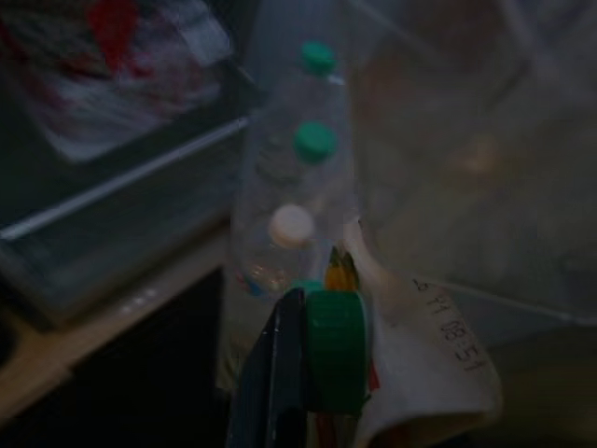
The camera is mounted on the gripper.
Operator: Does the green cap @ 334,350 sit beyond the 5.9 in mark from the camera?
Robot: No
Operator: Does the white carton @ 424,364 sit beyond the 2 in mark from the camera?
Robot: Yes
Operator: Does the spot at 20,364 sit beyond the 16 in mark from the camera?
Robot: Yes
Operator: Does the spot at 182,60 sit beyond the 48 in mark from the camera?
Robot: No
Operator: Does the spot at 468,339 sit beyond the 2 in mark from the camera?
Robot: Yes
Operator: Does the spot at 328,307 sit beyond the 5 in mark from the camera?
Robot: No
